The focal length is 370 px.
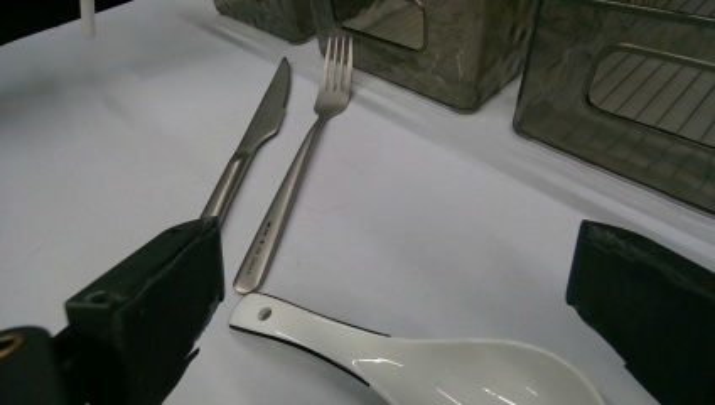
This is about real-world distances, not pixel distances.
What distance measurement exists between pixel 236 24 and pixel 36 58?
0.22 m

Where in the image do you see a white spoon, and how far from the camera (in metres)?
[439,361], 0.121 metres

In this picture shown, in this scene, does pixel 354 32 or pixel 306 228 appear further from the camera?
pixel 354 32

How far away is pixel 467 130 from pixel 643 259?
160 mm

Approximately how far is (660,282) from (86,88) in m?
0.41

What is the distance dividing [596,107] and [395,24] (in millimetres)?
203

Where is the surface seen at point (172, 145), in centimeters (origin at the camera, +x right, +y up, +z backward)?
(-12.4, 3.8, -24.6)

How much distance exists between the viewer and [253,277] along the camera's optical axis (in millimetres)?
166

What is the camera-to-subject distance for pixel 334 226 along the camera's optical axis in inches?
7.13

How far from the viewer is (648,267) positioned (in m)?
0.07

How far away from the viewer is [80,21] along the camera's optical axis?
1.457 feet

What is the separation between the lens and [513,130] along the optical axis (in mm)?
212

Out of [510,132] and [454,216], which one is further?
[510,132]

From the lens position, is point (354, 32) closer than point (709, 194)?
No

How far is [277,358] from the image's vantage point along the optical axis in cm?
14.1

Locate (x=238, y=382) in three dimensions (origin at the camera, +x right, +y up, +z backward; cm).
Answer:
(-4.4, -6.7, -13.7)

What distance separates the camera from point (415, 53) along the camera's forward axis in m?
0.23

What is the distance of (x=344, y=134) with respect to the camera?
22.9 cm
